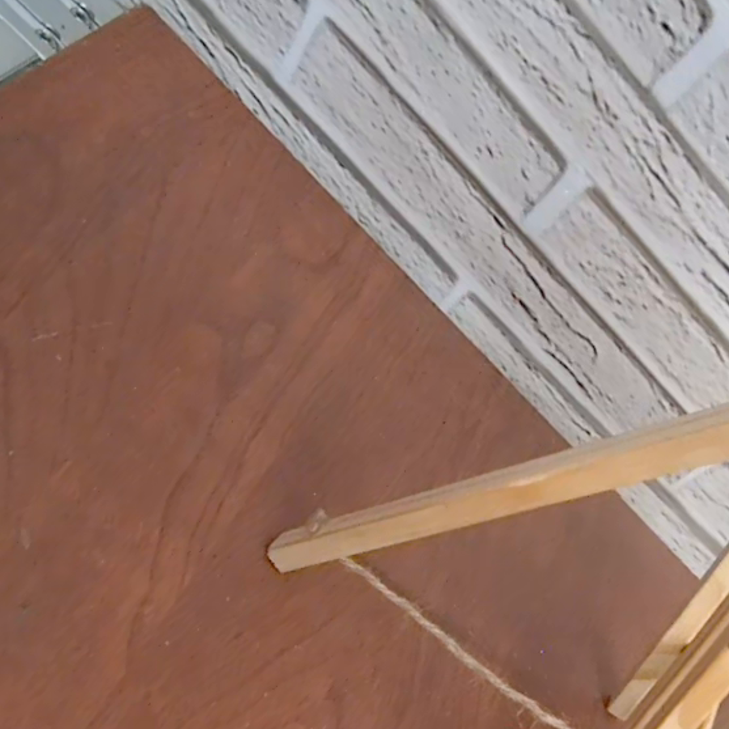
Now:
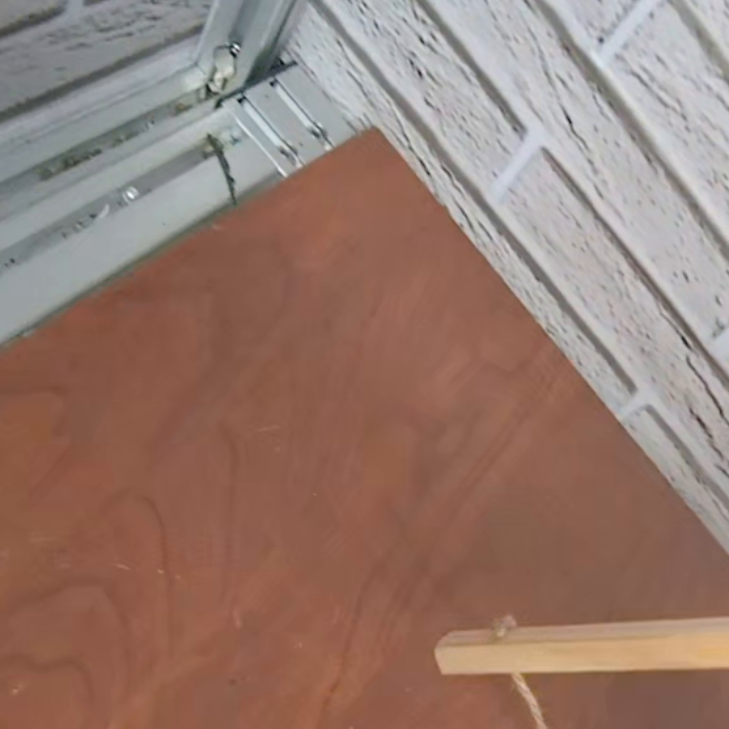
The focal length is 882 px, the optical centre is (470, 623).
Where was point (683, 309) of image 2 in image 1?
[492, 186]
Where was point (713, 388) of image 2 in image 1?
[531, 268]
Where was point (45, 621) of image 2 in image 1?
out of view
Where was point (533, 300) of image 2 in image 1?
[341, 190]
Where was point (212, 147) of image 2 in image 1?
out of view
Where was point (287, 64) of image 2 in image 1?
out of view
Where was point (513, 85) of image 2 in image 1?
out of view
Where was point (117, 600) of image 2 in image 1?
out of view
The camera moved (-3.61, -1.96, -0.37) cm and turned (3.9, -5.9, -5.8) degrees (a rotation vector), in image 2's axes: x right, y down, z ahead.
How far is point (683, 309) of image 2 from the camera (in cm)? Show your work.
Match in image 1: (492, 186)
Lens distortion: small, but non-square pixels can throw off triangulation
Estimated depth ≈ 49.1 cm
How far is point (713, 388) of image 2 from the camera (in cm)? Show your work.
Match in image 1: (531, 268)
Lens distortion: small, but non-square pixels can throw off triangulation
Estimated depth ≈ 51.0 cm
